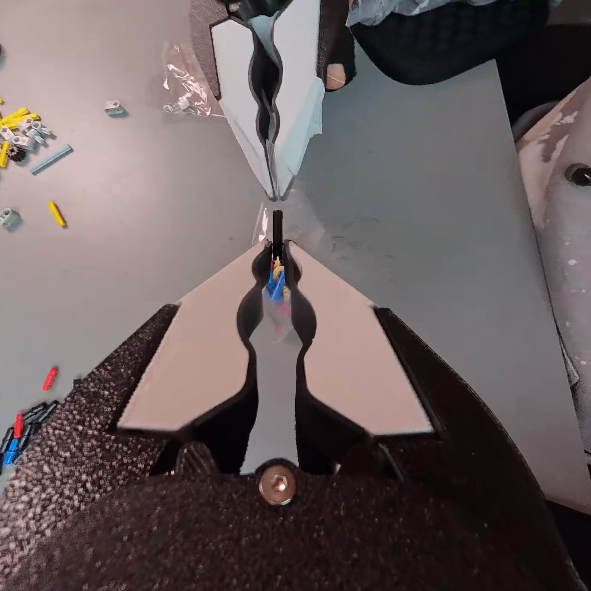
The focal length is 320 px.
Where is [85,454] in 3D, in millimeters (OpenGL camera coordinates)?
(-39, -29, -59)

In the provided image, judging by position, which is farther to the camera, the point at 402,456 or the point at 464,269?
the point at 464,269

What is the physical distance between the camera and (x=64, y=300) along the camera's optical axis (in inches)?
9.48

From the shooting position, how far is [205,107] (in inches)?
10.79

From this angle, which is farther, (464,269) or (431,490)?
(464,269)

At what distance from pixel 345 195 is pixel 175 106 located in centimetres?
17.3

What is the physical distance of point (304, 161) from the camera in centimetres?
26.9

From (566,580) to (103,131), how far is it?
0.355 meters

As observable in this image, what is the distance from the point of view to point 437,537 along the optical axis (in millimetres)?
49

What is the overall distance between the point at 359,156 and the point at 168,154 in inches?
6.49

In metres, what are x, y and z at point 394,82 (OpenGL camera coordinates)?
(0.090, 0.196, -0.286)

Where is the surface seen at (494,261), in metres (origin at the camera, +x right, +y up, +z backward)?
(0.156, 0.029, -0.260)

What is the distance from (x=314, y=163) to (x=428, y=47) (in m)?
0.141

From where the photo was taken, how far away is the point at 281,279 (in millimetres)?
238

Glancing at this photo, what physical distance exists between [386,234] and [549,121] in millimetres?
169

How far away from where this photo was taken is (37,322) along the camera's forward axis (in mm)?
237

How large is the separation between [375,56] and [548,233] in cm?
20.8

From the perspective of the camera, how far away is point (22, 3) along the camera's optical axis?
11.31 inches

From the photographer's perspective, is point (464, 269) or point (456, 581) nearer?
point (456, 581)

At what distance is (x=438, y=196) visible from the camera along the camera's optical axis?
0.268 m

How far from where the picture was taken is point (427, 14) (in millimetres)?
276
